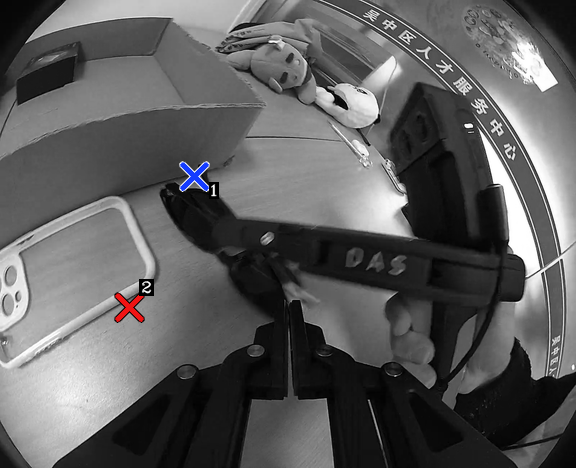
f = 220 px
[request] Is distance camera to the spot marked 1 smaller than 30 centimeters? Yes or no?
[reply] yes
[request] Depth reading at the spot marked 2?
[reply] 11.1 centimeters
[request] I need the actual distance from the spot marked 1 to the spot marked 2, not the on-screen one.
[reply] 12.8 centimeters
